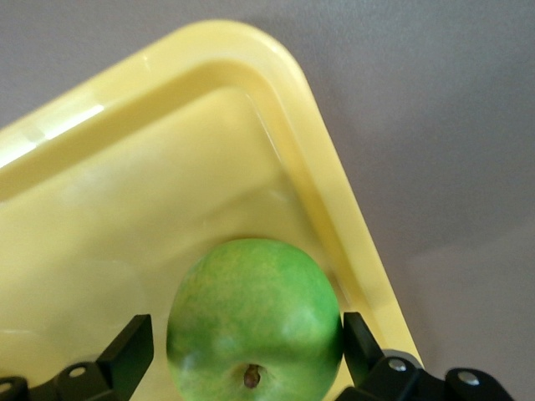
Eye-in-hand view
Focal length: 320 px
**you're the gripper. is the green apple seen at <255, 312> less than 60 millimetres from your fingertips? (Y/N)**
Y.

